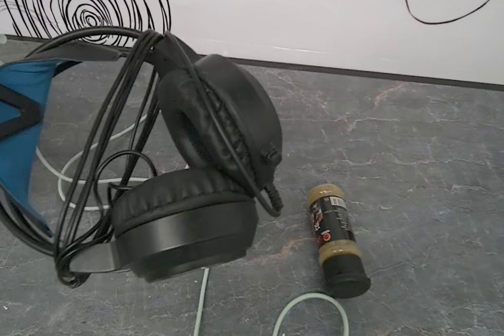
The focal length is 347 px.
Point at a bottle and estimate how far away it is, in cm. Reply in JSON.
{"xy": [336, 243], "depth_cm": 33.4}
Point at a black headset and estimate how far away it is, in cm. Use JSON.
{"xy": [186, 227], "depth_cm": 19.6}
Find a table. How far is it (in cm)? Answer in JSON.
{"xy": [478, 194], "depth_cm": 40.1}
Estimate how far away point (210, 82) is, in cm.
21.3
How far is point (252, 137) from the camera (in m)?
0.21
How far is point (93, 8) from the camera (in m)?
0.60
